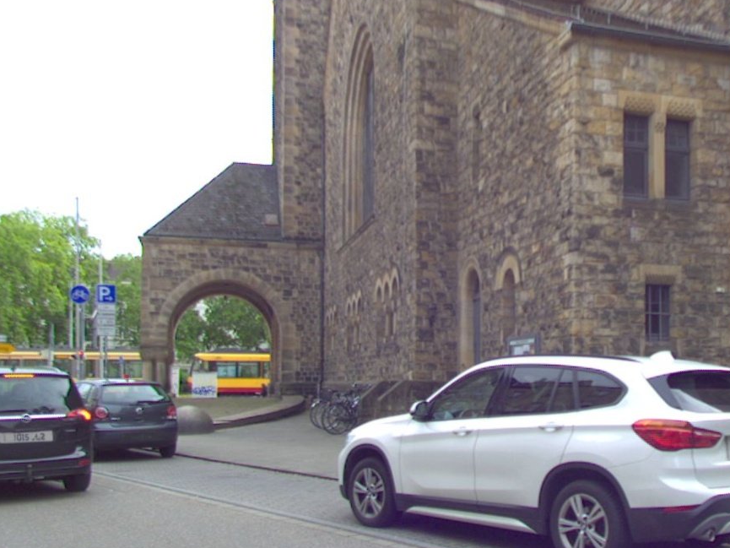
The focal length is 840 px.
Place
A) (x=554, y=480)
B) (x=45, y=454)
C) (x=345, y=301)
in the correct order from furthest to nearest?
(x=345, y=301)
(x=45, y=454)
(x=554, y=480)

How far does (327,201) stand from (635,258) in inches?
874

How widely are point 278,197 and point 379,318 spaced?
14581 mm

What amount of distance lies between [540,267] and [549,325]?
1.12 m

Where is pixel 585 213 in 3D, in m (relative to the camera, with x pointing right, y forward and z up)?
(3.57, 13.41, 0.96)

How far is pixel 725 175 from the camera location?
13982mm

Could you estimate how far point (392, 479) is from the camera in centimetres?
767

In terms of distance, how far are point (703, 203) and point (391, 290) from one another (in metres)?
9.81

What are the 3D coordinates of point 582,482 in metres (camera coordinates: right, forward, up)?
(1.65, 6.14, -1.53)

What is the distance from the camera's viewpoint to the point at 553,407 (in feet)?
20.7

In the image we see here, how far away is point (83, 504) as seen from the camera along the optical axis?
10456mm

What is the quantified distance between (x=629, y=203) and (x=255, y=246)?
76.3ft

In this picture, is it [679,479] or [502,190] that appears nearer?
[679,479]

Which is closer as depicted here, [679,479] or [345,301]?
[679,479]

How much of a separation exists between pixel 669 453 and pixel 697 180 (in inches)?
381

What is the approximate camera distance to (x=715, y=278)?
45.0 ft

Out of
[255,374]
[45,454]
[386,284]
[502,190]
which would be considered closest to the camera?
[45,454]

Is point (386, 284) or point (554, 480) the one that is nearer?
point (554, 480)

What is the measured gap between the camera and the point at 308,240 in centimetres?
3562

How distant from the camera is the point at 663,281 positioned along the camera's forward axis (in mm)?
13604

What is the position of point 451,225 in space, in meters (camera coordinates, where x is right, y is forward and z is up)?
(2.08, 19.92, 1.11)

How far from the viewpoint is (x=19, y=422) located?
1031cm

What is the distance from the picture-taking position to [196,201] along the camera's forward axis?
36.9 metres
